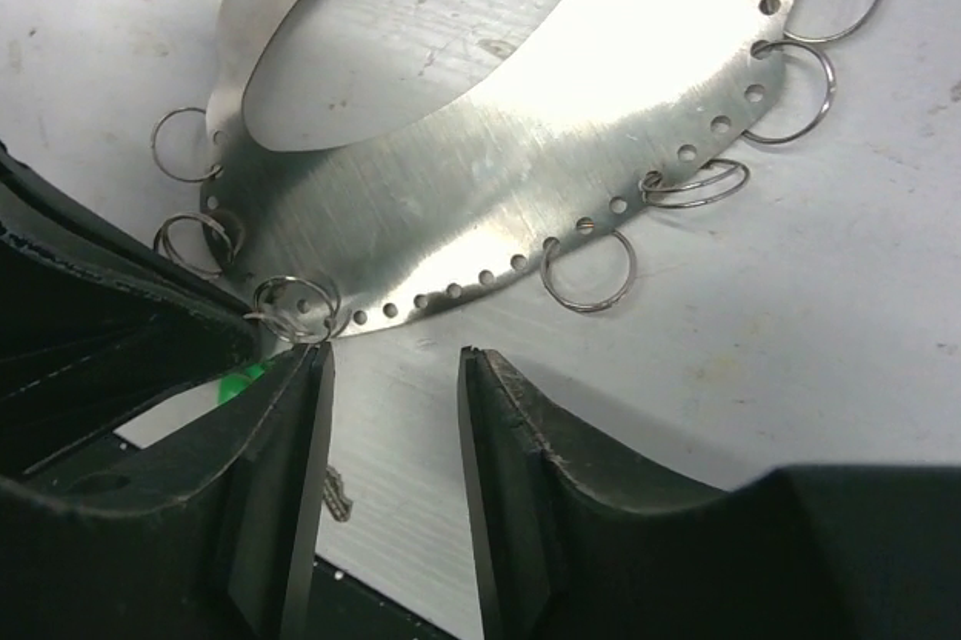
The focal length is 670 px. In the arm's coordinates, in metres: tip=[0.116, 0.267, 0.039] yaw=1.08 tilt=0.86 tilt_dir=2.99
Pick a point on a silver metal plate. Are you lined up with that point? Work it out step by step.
Silver metal plate: at (409, 216)
Spot straight below the gripper: (444, 333)
Error right in the image ≈ -0.009 m
Error up in the image ≈ 0.032 m
Image right, in the arm's axes = (cos(yaw), sin(yaw)) = (cos(1.08), sin(1.08)) = (0.471, 0.882)
Image up, in the arm's axes = (-sin(yaw), cos(yaw)) = (-0.882, 0.471)
Move = error right * image right + error up * image up = -0.009 * (0.471, 0.882) + 0.032 * (-0.882, 0.471) = (-0.032, 0.007) m
Goal = tip + move = (0.116, 0.267) + (-0.032, 0.007) = (0.084, 0.274) m
Length of the move = sqrt((-0.032)^2 + 0.007^2) = 0.033 m
Lined up (within 0.02 m)? 0.033 >= 0.02, so no
